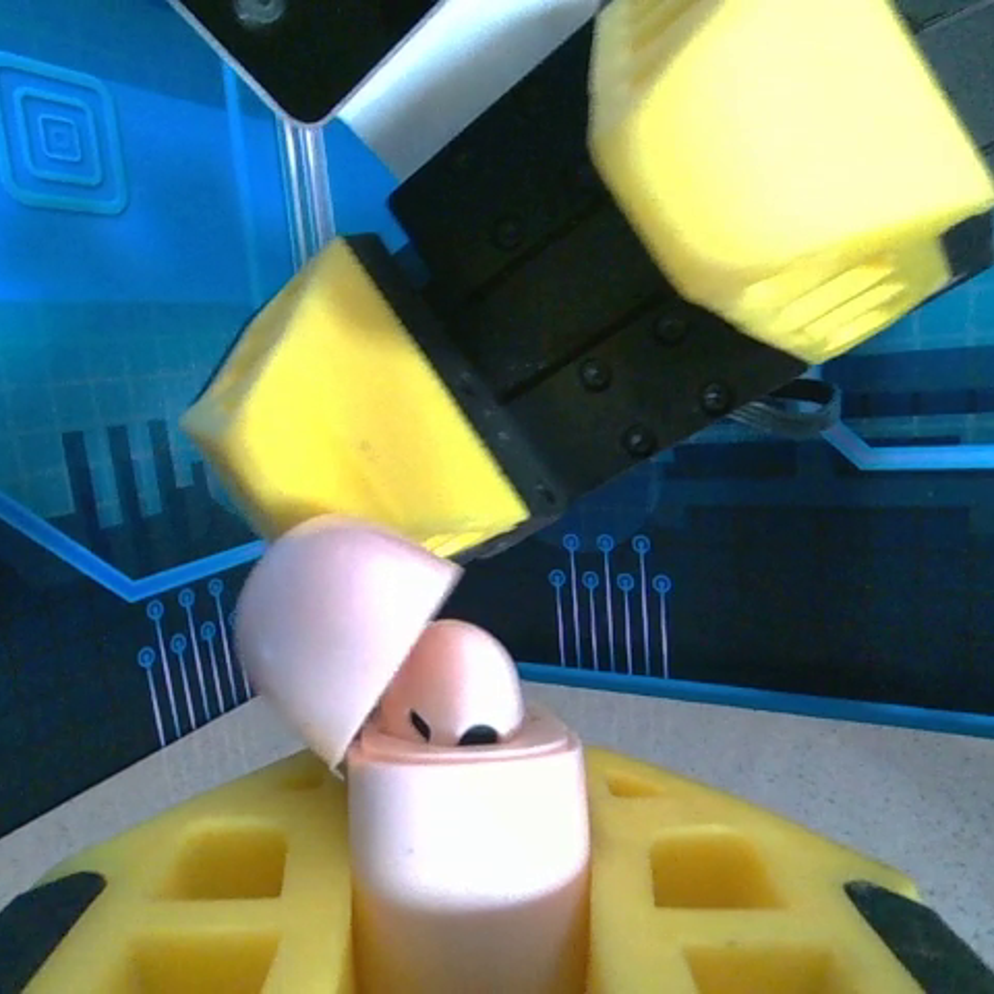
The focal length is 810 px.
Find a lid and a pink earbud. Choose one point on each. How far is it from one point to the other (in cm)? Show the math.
Lid: pixel (342, 595), depth ≈ 6.8 cm
Pink earbud: pixel (452, 694), depth ≈ 6.5 cm
Difference across the image ≈ 1.2 cm
Depth difference = 6.8 − 6.5 = 0.3 cm
Total distance = √(difference across the image² + depth difference²) = √(1.2² + 0.3²) = 1.2 cm
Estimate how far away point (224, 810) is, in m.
0.072
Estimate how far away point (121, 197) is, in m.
0.710
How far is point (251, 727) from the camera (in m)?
0.758
